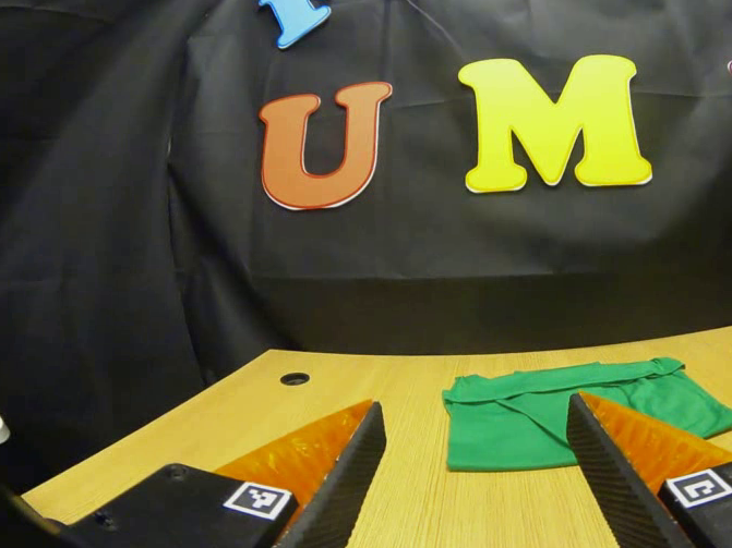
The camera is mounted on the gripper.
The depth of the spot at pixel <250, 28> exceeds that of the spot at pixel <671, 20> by 13 inches.
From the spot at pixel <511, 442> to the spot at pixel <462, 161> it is 20 inches.
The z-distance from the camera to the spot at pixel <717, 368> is 13 inches.
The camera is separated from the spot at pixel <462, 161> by 22 inches.
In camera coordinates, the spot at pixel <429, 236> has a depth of 24 inches.
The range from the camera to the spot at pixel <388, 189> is 24 inches.
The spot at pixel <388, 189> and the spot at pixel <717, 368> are 27 inches apart.
